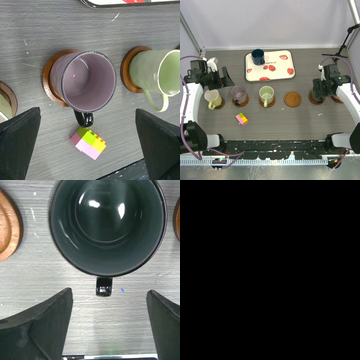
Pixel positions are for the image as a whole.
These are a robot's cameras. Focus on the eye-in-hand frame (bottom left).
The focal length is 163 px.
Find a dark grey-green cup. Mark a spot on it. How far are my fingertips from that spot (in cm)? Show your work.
Where the fingertips would meet: pixel (109, 291), depth: about 14.9 cm
Dark grey-green cup: pixel (107, 225), depth: about 20.2 cm
Forward = object depth - fingertip depth = 20.2 - 14.9 = 5.3 cm
Right of the fingertips: about -0.3 cm
Down from the fingertips: about -7.6 cm
Straight-line distance = sqrt(forward^2 + right^2 + down^2) = sqrt(5.3^2 + (-0.3)^2 + (-7.6)^2) = 9.3 cm
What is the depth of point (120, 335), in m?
0.312
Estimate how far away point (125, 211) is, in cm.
19.6
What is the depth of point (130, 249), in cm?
17.3
